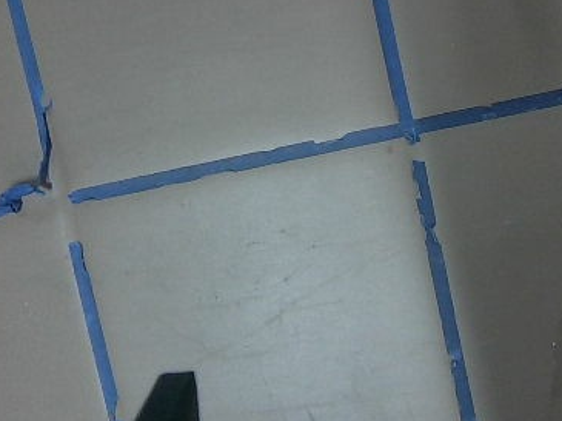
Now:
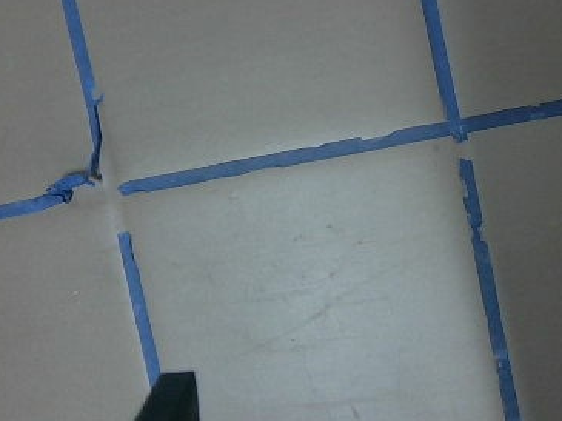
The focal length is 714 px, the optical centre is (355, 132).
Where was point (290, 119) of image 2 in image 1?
[242, 123]
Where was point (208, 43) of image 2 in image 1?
[158, 47]
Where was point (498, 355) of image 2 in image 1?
[452, 355]
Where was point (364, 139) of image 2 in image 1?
[317, 142]
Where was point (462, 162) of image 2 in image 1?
[415, 164]
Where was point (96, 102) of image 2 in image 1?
[44, 109]
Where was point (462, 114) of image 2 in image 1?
[415, 115]
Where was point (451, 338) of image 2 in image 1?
[407, 340]
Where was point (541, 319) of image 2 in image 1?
[496, 320]
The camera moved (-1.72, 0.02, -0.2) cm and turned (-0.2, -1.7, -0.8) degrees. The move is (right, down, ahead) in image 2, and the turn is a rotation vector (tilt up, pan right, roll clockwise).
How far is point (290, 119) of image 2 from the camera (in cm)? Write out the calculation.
Match in image 1: (242, 123)
Lens distortion: small
With the camera's turn undone = (242, 123) rotated by (0.2, 1.7, 0.8) degrees = (264, 119)
Disparity in x = 264 − 290 = -26 px
Pixels from centre = 264 − 355 = -91 px
Depth = (focal length × move right − pixels from centre × move ahead) ÷ disparity = (714 × (-1.72) − (-91) × (-0.2)) ÷ (-26) = (-1228.08 − 18.2) ÷ (-26) = -1246.28 ÷ (-26) = 47.9 cm
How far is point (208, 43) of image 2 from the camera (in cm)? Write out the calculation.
Match in image 1: (158, 47)
Lens distortion: small
With the camera's turn undone = (158, 47) rotated by (0.2, 1.7, 0.8) degrees = (182, 43)
Disparity in x = 182 − 208 = -26 px
Pixels from centre = 182 − 355 = -173 px
Depth = (focal length × move right − pixels from centre × move ahead) ÷ disparity = (714 × (-1.72) − (-173) × (-0.2)) ÷ (-26) = (-1228.08 − 34.6) ÷ (-26) = -1262.68 ÷ (-26) = 48.6 cm
